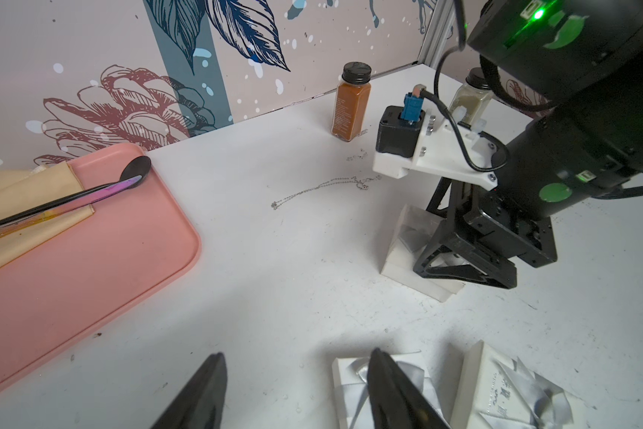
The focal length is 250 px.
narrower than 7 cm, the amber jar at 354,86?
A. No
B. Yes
B
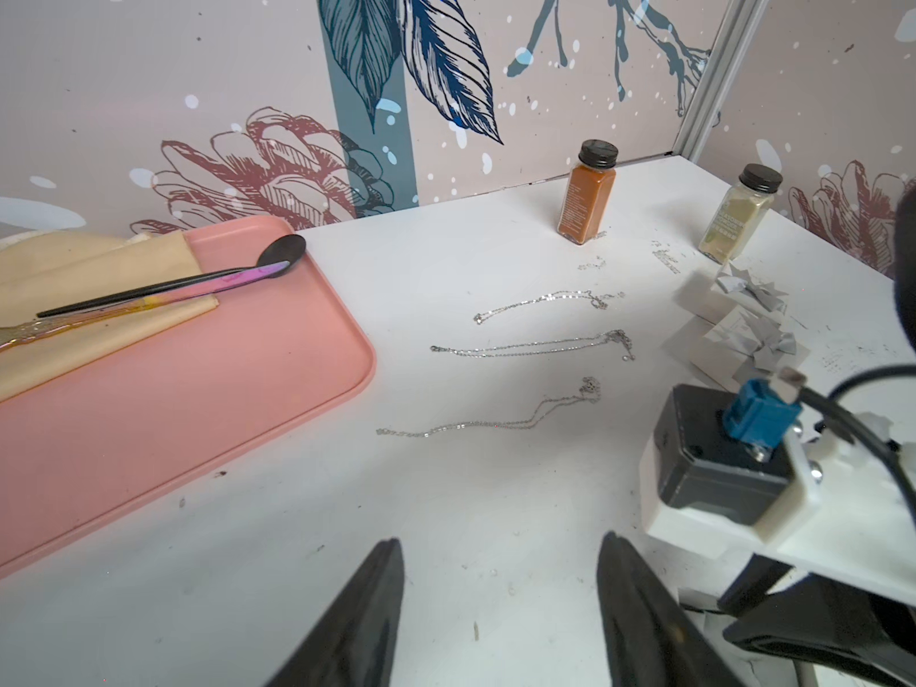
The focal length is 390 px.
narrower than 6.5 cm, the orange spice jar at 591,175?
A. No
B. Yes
B
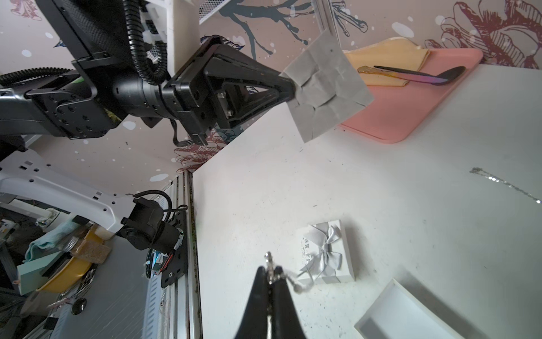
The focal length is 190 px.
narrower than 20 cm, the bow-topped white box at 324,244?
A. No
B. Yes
B
